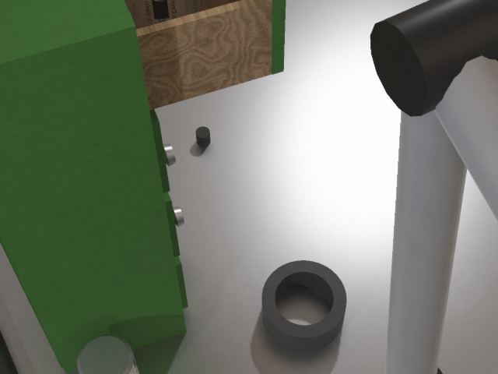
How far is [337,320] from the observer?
3.934ft

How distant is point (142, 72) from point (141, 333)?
1.645ft

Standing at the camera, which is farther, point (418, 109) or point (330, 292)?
point (330, 292)

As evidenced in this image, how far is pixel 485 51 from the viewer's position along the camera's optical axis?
25.36 inches

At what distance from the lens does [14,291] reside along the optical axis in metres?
1.279

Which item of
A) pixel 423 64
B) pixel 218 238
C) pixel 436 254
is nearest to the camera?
pixel 423 64

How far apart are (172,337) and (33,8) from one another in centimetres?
60.2

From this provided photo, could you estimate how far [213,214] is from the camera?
134.0 cm

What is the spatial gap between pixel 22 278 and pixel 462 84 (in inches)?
21.43

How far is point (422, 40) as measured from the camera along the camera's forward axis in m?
0.631

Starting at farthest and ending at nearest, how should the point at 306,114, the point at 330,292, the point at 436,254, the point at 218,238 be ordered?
the point at 306,114 > the point at 218,238 > the point at 330,292 > the point at 436,254

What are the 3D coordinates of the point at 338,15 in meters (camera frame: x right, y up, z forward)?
(0.146, 0.281, 1.538)

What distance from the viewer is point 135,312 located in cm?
114.6

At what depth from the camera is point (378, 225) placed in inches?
52.27

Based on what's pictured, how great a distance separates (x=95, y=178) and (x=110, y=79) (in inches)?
5.44

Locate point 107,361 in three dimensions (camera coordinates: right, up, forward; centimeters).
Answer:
(-16.4, -20.3, 109.5)

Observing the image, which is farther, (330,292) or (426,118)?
(330,292)

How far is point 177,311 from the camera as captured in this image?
1184mm

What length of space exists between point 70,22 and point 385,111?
77.5cm

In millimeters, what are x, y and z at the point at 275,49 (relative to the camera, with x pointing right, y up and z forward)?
(25, 126, 865)

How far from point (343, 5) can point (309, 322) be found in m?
0.569

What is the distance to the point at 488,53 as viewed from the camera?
645 millimetres

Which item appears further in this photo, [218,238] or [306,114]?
[306,114]
